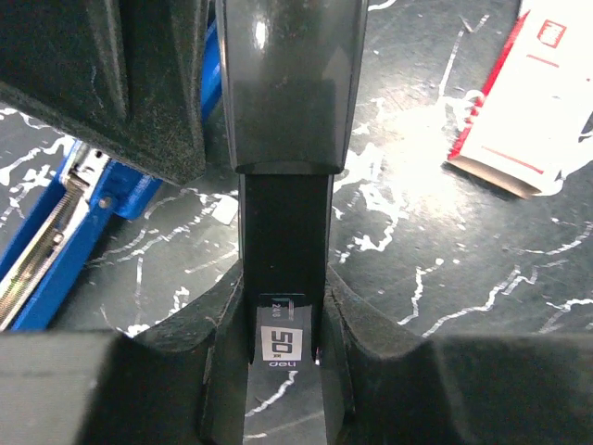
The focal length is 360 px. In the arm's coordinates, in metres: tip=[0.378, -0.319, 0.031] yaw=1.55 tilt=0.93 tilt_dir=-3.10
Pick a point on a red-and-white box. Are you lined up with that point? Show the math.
Red-and-white box: at (520, 144)
Going straight down, the gripper lands at: (285, 271)
Offset right in the picture ≈ 0.093 m
Offset up in the picture ≈ 0.051 m
Picture right, in the arm's axes = (cos(yaw), sin(yaw)) = (cos(1.55), sin(1.55)) = (0.021, 1.000)
Picture up, in the arm's axes = (-sin(yaw), cos(yaw)) = (-1.000, 0.021)
Move = offset right × picture right + offset up × picture up = 0.093 × (0.021, 1.000) + 0.051 × (-1.000, 0.021) = (-0.049, 0.094) m
Goal = tip + move = (0.378, -0.319) + (-0.049, 0.094) = (0.329, -0.225) m
Distance to move = √((-0.049)² + 0.094²) = 0.106 m
Lined up (within 0.02 m)? 0.106 ≥ 0.02, so no
